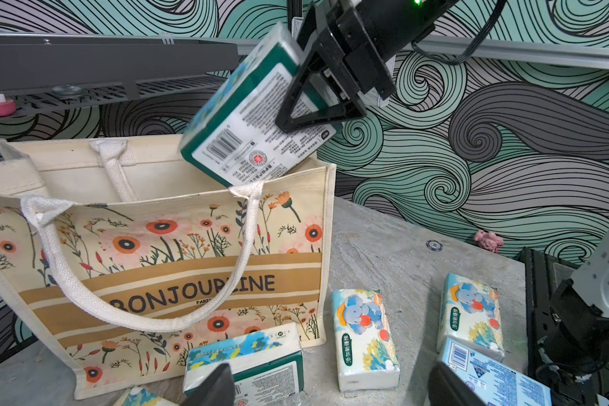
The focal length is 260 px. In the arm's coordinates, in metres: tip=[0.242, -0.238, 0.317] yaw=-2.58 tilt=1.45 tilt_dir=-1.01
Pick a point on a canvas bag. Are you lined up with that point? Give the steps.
Canvas bag: pixel (168, 267)
Going straight down, the gripper lands: below the image
Offset right in the image ≈ -0.208 m
Offset up in the image ≈ 0.196 m
Image right, in the arm's axes = (cos(yaw), sin(yaw)) = (cos(-2.58), sin(-2.58)) = (-0.846, -0.533)
Image up, in the arm's axes = (-sin(yaw), cos(yaw)) = (0.533, -0.846)
Move = offset right × image right + offset up × image up = -0.208 × (-0.846, -0.533) + 0.196 × (0.533, -0.846) = (0.280, -0.055) m
Target = tip + move = (0.242, -0.238) + (0.280, -0.055) = (0.522, -0.293) m
Distance to move = √(0.280² + (-0.055)²) = 0.285 m
Lined up (within 0.02 m)? 0.285 ≥ 0.02, so no
